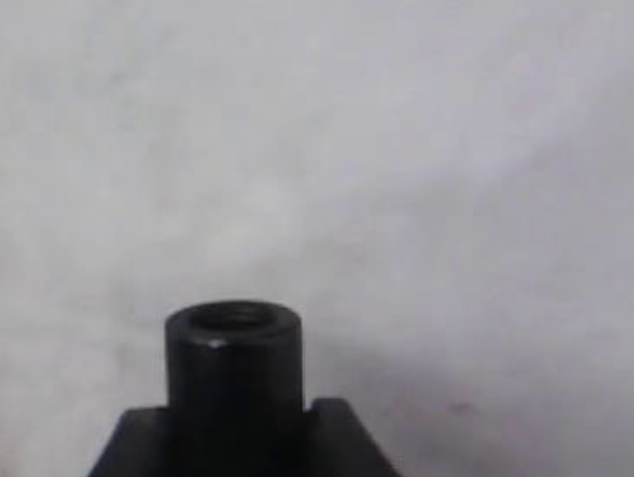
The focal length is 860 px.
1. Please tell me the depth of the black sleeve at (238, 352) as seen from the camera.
Maybe 10.2 centimeters.
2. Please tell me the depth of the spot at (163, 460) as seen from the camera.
Maybe 9.9 centimeters.
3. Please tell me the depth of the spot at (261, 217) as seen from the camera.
Maybe 16.6 centimeters.
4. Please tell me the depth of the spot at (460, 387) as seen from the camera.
Maybe 16.5 centimeters.
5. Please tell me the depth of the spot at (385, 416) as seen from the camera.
Maybe 16.6 centimeters.
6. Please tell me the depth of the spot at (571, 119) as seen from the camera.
Maybe 16.0 centimeters.
